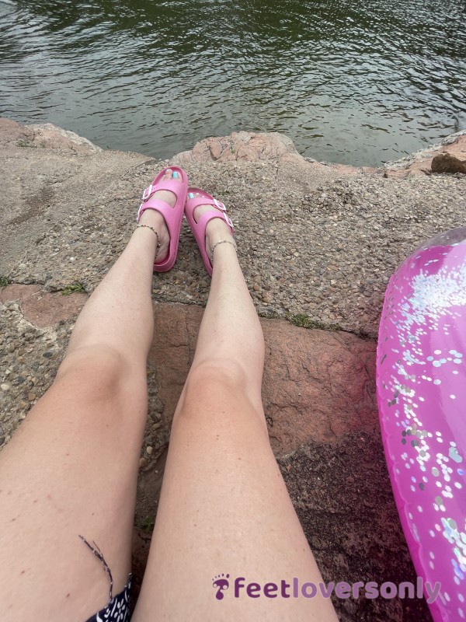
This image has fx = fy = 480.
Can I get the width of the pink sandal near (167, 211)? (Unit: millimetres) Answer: 91 millimetres
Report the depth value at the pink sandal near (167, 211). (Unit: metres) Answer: 0.948 metres
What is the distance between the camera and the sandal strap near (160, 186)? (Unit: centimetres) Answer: 102.5 centimetres
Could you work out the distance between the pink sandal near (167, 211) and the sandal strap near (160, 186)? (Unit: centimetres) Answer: 10.6 centimetres
